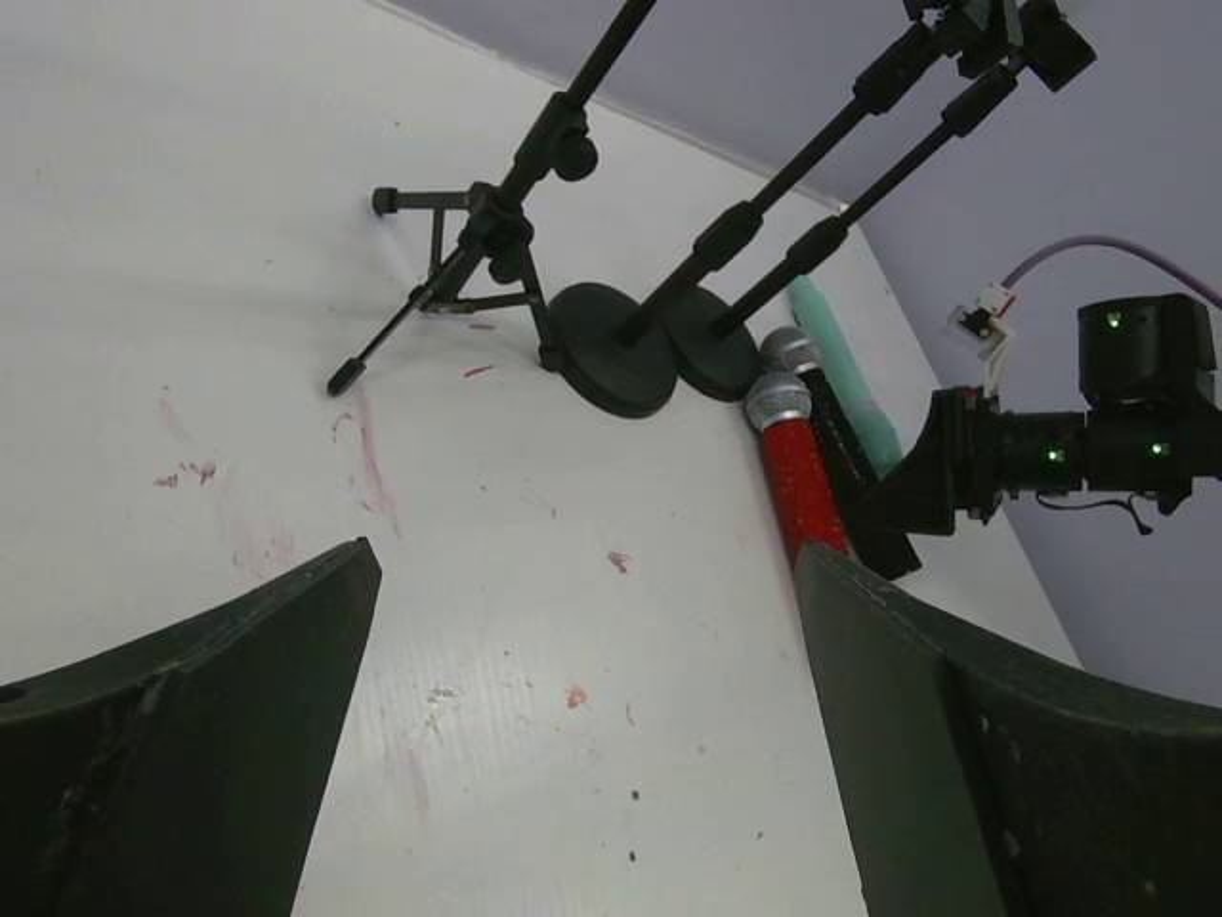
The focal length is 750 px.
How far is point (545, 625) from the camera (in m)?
0.402
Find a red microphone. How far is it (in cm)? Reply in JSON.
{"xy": [778, 400], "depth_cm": 57.8}
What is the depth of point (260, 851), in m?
0.103
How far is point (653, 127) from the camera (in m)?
0.770
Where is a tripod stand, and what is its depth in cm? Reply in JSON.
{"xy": [499, 234], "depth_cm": 38.9}
